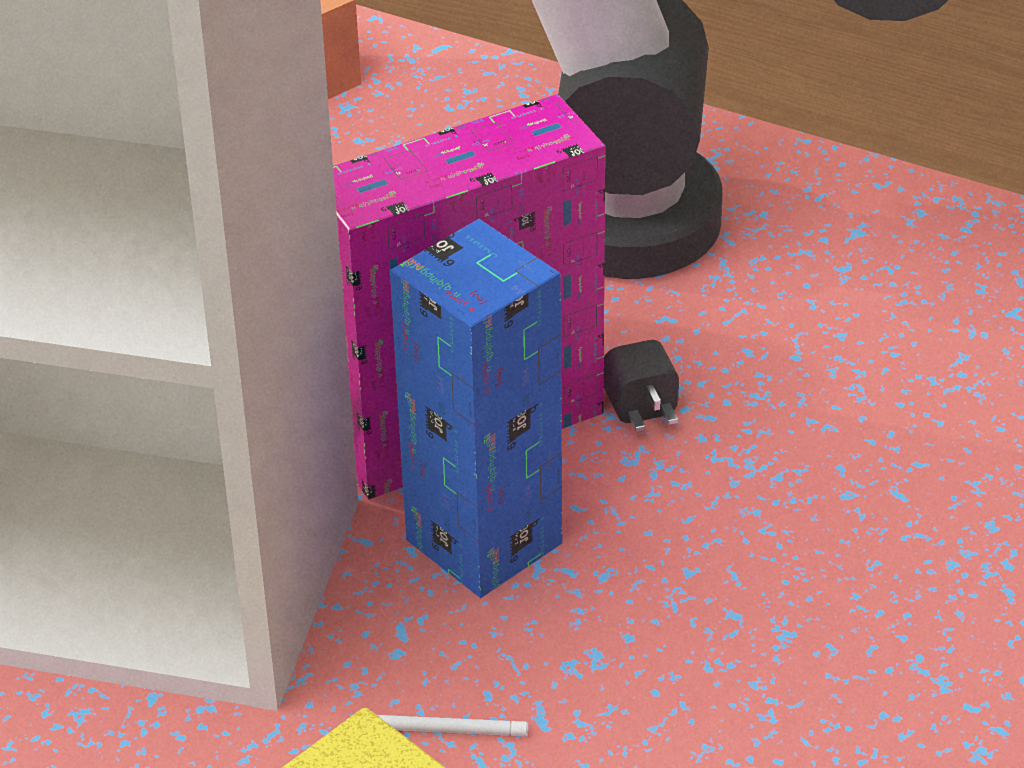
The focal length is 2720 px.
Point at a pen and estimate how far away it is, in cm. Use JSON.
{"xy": [457, 725], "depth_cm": 155.3}
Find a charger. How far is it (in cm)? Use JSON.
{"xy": [641, 383], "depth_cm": 172.9}
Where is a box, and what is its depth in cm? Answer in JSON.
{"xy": [479, 404], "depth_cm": 153.5}
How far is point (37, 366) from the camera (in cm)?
168.5
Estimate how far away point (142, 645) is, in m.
1.59
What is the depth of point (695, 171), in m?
1.89
